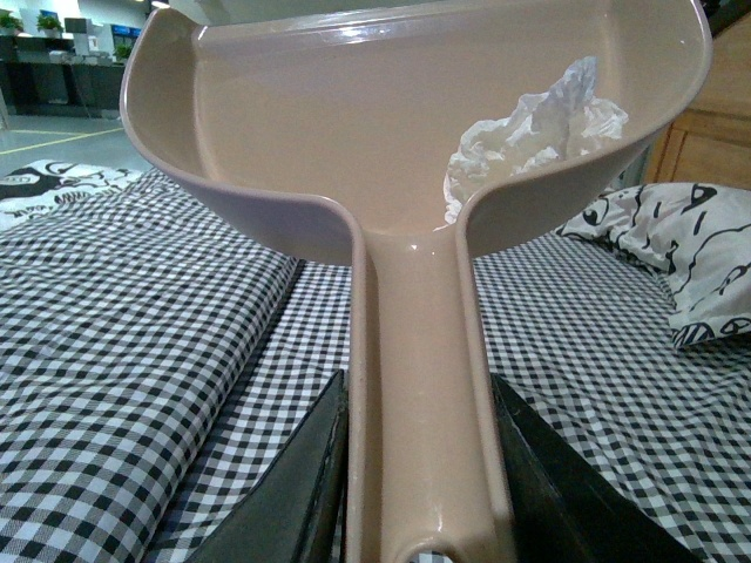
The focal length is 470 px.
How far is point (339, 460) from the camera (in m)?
0.074
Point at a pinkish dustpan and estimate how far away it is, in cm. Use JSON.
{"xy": [351, 142], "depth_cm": 19.6}
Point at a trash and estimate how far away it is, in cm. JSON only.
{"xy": [528, 129], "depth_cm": 17.4}
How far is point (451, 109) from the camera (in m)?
0.195
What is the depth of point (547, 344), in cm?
73.7
